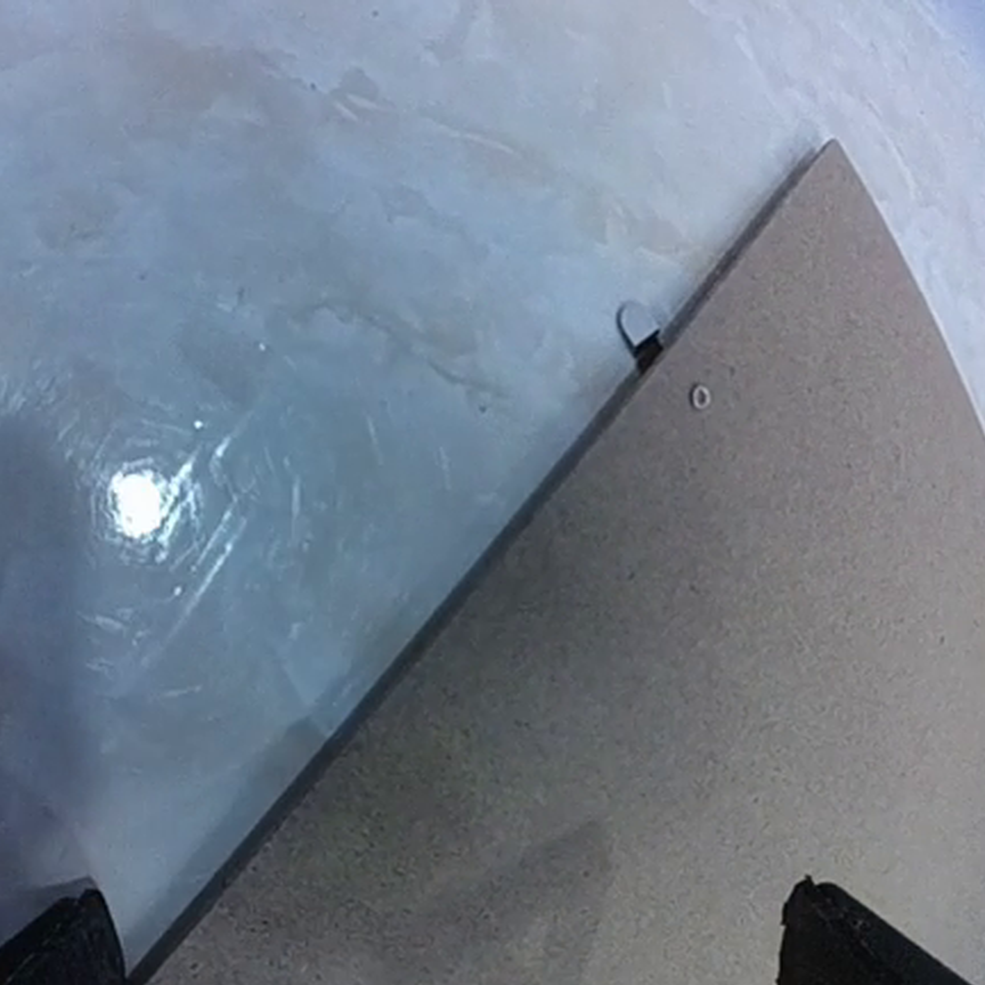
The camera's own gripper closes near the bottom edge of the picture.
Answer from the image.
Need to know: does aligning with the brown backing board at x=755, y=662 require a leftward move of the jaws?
No
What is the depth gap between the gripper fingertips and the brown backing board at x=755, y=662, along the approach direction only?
6.0 centimeters
